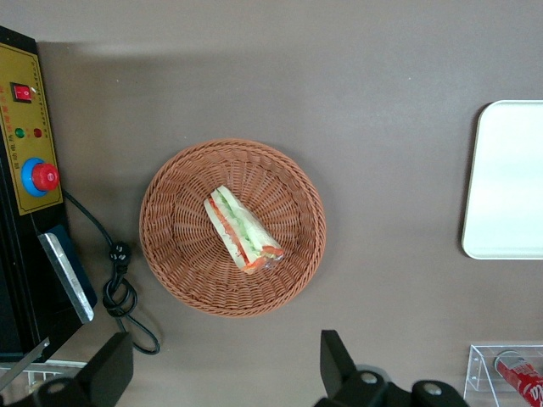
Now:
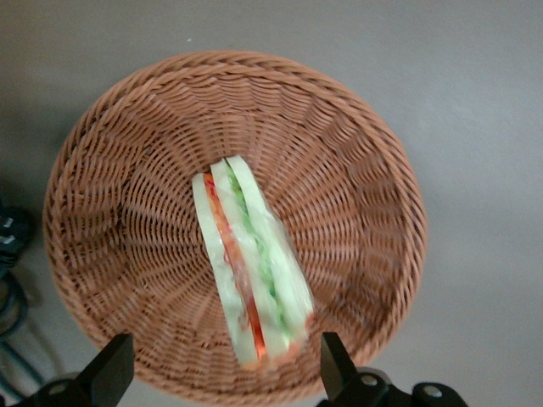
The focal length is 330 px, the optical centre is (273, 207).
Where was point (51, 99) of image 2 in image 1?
[126, 183]
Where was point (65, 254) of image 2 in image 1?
[153, 254]
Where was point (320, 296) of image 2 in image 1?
[287, 246]
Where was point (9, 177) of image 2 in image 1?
[114, 227]
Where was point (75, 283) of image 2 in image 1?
[161, 268]
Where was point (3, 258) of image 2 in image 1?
[121, 268]
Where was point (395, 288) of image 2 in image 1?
[314, 228]
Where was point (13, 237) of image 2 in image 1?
[124, 255]
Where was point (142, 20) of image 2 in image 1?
[161, 134]
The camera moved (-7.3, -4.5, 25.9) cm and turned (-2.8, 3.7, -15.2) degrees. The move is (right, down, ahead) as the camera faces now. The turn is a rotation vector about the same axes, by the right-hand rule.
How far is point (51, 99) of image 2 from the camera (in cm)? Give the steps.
In image 1: (126, 183)
Lens distortion: small
Corrected for the turn = (126, 183) rotated by (2.8, -3.7, 15.2) degrees = (113, 124)
Parallax in x = 113 - 51 = 62 px
Pixels from centre = 113 - 273 = -160 px
Depth = (focal length × move right - pixels from centre × move ahead) / parallax = (330 × (-7.3) - (-160) × 25.9) / 62 = (-2409 - (-4144)) / 62 = 1735 / 62 = 28.0 cm
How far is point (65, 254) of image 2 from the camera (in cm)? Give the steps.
In image 1: (153, 254)
Lens distortion: small
Corrected for the turn = (153, 254) rotated by (2.8, -3.7, 15.2) degrees = (123, 202)
Parallax in x = 123 - 65 = 58 px
Pixels from centre = 123 - 273 = -150 px
Depth = (focal length × move right - pixels from centre × move ahead) / parallax = (330 × (-7.3) - (-150) × 25.9) / 58 = (-2409 - (-3885)) / 58 = 1476 / 58 = 25.4 cm
